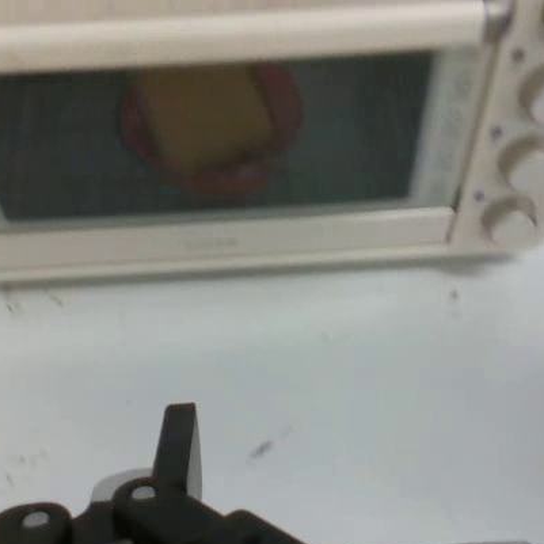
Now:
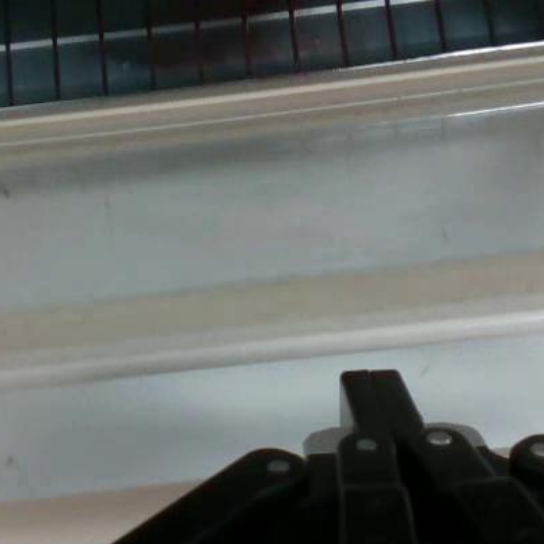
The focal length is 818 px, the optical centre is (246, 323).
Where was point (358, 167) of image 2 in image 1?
[282, 304]
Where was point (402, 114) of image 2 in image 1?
[309, 278]
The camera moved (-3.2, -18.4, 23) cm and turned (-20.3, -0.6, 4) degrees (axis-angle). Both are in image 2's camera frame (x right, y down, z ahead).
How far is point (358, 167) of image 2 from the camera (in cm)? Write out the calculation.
Match in image 1: (282, 304)
Lens distortion: small
With the camera's turn undone = (282, 304) rotated by (20.3, 0.6, -4) degrees = (281, -4)
Shift in y = -4 - 167 = -171 px
Pixels from centre = -4 - 323 = -327 px
Depth = (focal length * move down - pixels from centre * move ahead) / shift = (818 * (-18.4) - (-327) * 23) / (-171) = (-15051.2 - (-7521)) / (-171) = -7530.2 / (-171) = 44.0 cm
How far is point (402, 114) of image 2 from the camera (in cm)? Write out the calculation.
Match in image 1: (309, 278)
Lens distortion: small
With the camera's turn undone = (309, 278) rotated by (20.3, 0.6, -4) degrees = (309, -37)
Shift in y = -37 - 114 = -151 px
Pixels from centre = -37 - 323 = -360 px
Depth = (focal length * move down - pixels from centre * move ahead) / shift = (818 * (-18.4) - (-360) * 23) / (-151) = (-15051.2 - (-8280)) / (-151) = -6771.2 / (-151) = 44.8 cm
